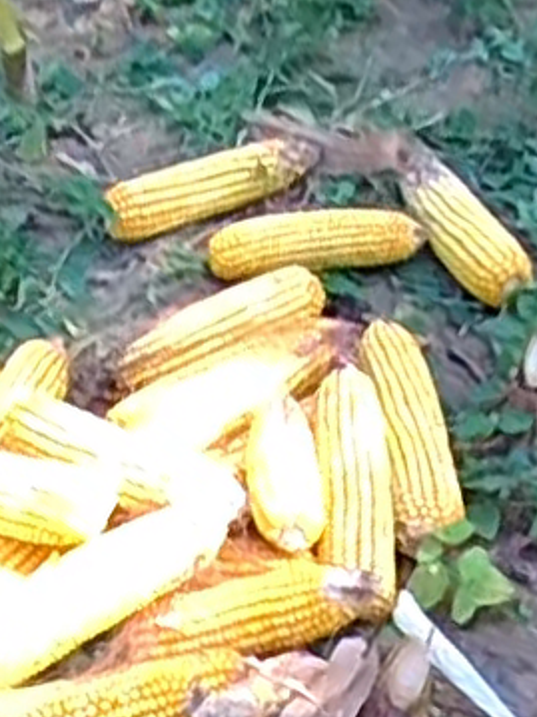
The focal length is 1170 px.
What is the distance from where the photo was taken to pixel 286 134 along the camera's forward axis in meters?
1.160

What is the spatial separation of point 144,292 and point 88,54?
41.0 cm

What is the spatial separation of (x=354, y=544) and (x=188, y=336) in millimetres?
247

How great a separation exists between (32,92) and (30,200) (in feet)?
0.640

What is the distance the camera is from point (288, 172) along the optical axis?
1122 mm

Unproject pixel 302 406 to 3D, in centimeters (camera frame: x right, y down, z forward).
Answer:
(2.5, 3.6, 86.0)

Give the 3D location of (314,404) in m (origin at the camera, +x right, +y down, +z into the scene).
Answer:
(0.033, 0.034, 0.856)

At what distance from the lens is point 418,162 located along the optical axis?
3.562 ft

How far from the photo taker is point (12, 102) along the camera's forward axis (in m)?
1.273

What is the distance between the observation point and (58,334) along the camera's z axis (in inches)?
39.48

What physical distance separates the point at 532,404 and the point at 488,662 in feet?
0.669

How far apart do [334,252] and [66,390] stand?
264 millimetres

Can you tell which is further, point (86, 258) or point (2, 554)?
point (86, 258)

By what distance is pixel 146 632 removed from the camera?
2.406 ft

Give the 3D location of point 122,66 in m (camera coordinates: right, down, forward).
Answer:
(-0.154, -0.304, 1.315)

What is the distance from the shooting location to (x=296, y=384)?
2.827 feet

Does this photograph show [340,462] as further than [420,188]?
No

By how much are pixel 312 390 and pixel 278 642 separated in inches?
8.66

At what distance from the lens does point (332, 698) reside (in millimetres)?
666

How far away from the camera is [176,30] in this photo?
4.424 feet

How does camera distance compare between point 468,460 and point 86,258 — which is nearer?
point 468,460
